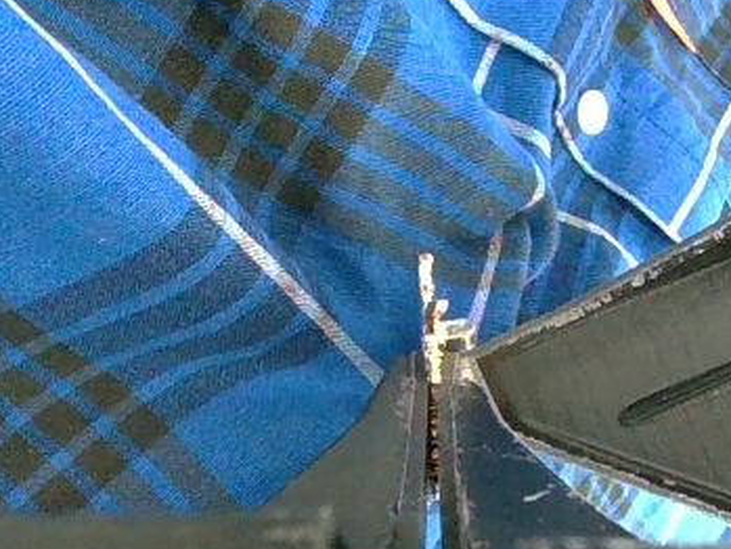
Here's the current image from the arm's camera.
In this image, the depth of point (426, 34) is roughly 184mm.
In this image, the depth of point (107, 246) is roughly 146mm.
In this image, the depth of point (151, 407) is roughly 164mm.
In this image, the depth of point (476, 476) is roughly 89mm.
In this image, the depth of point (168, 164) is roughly 148mm.
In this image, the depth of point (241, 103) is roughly 165mm.
